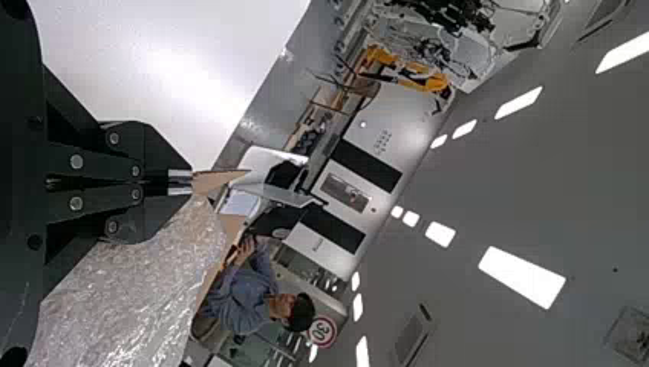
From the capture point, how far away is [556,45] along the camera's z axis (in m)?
5.007

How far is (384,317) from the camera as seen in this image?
550.4 cm

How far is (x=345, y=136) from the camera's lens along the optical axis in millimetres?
10754

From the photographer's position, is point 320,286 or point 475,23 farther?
point 320,286

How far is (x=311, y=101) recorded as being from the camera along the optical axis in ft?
14.726

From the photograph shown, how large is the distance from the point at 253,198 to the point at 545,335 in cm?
221.5

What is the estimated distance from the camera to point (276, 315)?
75.13 inches

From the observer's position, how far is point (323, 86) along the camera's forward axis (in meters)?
4.587

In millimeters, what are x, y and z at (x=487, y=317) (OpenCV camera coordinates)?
(1453, 1211, 2940)

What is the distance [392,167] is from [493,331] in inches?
315.39

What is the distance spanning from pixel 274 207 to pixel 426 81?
16.777ft

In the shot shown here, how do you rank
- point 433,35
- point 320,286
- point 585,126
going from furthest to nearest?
1. point 320,286
2. point 433,35
3. point 585,126

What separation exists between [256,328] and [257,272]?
0.331 metres

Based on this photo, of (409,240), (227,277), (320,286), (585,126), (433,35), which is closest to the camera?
(227,277)

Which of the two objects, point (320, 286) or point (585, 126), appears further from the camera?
point (320, 286)

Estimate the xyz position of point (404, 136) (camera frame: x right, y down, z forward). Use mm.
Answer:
(2521, -1438, 10459)

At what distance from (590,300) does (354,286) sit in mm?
7714

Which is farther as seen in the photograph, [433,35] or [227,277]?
[433,35]

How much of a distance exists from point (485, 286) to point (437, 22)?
253.7 centimetres

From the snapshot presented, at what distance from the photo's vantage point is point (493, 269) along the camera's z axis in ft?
10.567

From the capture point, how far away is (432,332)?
12.239 ft

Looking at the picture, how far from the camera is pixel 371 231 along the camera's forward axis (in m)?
10.571

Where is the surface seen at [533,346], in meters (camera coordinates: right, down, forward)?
(1.446, 1.142, 2.275)
